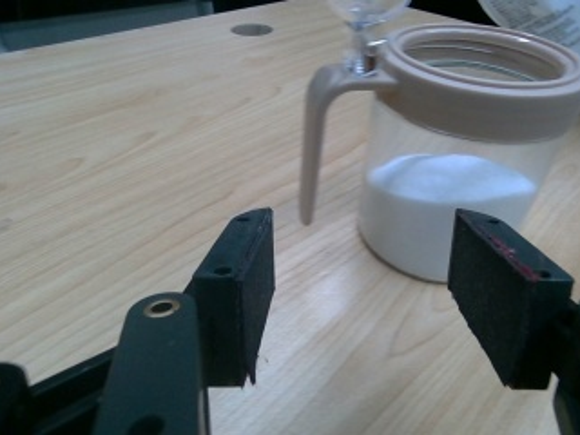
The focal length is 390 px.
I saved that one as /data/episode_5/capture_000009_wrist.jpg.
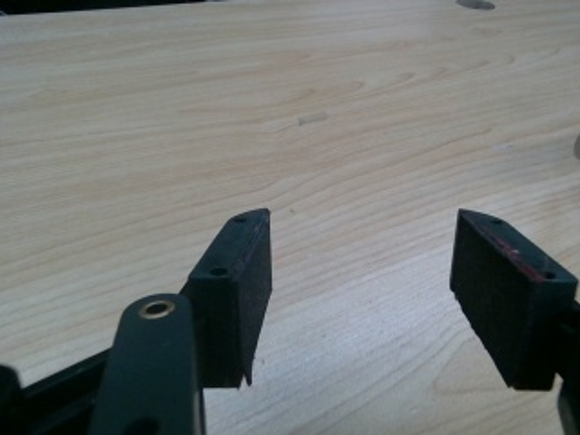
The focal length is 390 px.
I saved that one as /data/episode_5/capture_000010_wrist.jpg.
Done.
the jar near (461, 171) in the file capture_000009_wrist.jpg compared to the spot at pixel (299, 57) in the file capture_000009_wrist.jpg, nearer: The jar near (461, 171) in the file capture_000009_wrist.jpg
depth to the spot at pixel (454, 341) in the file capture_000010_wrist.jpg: 0.148 m
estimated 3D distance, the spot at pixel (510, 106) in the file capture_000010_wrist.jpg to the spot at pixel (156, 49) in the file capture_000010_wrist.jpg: 0.293 m
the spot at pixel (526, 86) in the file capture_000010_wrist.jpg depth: 0.311 m
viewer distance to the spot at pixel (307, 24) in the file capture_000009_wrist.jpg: 0.491 m
